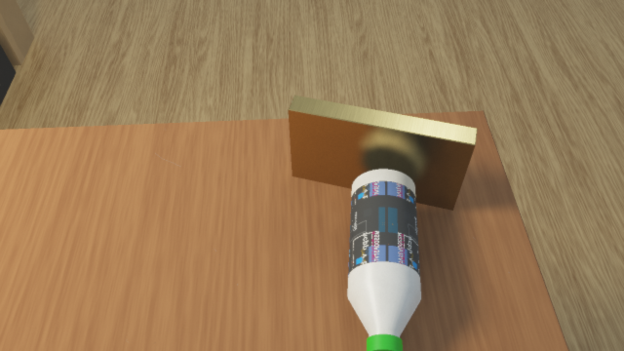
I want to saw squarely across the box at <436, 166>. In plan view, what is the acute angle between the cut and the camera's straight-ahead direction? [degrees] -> 16
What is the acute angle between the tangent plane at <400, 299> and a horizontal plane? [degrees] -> 39
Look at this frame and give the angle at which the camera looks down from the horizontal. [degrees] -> 51
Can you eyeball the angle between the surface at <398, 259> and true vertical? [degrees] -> 73
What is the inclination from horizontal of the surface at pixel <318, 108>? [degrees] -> 0
